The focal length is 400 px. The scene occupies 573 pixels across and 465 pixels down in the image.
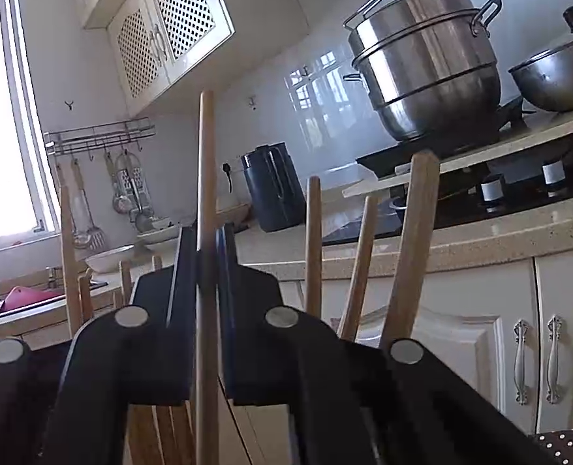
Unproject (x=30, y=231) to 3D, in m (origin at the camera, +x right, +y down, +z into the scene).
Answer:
(-0.943, 0.038, 1.303)

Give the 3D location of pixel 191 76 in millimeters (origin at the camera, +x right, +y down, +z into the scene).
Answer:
(-305, -506, 1219)

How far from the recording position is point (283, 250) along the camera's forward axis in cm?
82.4

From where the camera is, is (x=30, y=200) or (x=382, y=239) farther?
(x=30, y=200)

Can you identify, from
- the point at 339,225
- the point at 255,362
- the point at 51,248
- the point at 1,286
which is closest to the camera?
the point at 255,362

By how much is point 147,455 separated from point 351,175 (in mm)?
1206

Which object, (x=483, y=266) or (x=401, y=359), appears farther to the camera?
(x=483, y=266)

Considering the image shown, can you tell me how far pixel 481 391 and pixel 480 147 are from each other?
372 mm

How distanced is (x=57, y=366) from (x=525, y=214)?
1.707 ft

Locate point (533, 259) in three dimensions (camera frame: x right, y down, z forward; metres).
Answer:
(0.295, 0.051, 0.417)

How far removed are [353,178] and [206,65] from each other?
23.26 inches

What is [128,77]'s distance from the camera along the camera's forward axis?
4.684ft

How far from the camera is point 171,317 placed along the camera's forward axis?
0.088m

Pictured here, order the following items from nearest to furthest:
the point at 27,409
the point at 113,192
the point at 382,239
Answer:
1. the point at 27,409
2. the point at 382,239
3. the point at 113,192

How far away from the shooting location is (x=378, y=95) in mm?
720

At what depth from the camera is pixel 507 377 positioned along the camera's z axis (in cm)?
48.1

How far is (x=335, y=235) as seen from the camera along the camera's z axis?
0.749 metres

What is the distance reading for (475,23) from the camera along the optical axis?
23.47 inches

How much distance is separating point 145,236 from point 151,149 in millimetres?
407

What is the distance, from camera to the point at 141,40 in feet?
4.237

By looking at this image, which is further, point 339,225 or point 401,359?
point 339,225

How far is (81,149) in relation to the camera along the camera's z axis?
136.5 centimetres

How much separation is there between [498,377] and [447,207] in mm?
299
